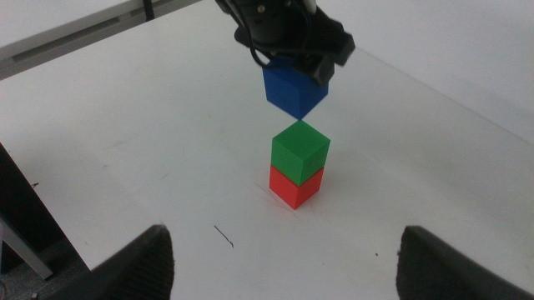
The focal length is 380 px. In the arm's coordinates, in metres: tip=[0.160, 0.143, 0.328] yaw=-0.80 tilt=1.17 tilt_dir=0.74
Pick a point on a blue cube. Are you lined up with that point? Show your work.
Blue cube: at (293, 88)
Where the gripper would land if lowered straight down: below the image
Gap right in the image ≈ 0.027 m
Gap up in the image ≈ 0.256 m
Image right, in the arm's axes = (cos(yaw), sin(yaw)) = (cos(-0.80), sin(-0.80)) = (0.697, -0.717)
Image up, in the arm's axes = (-sin(yaw), cos(yaw)) = (0.717, 0.697)
Move = gap right · image right + gap up · image up = 0.027 · (0.697, -0.717) + 0.256 · (0.717, 0.697) = (0.202, 0.159) m
Goal = tip + move = (0.160, 0.143) + (0.202, 0.159) = (0.362, 0.302) m
Distance to move = √(0.202² + 0.159²) = 0.257 m
Lined up (within 0.02 m)? 0.257 ≥ 0.02, so no
